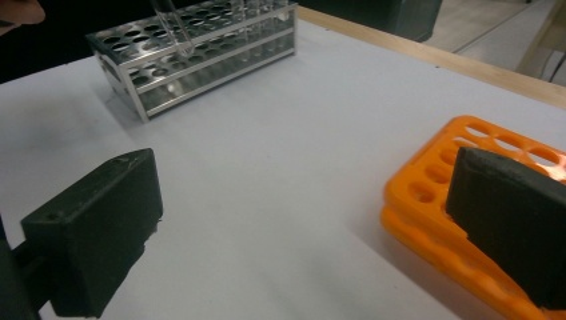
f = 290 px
what depth is pixel <239, 95> at
Roughly is fine. Don't use digits. Answer: Thirty-seven centimetres
Determine whether pixel <301, 26> is positioned farther from the camera than pixel <247, 88>. Answer: Yes
I need to know if pixel <204, 87> is closer than 60 centimetres to the camera. Answer: Yes
Can you tell how far pixel <98, 292> is from the camera? Roughly is fine. Don't use digits. Answer: Six centimetres
Pixel <311, 247> is less than 40 centimetres from camera, true? Answer: Yes
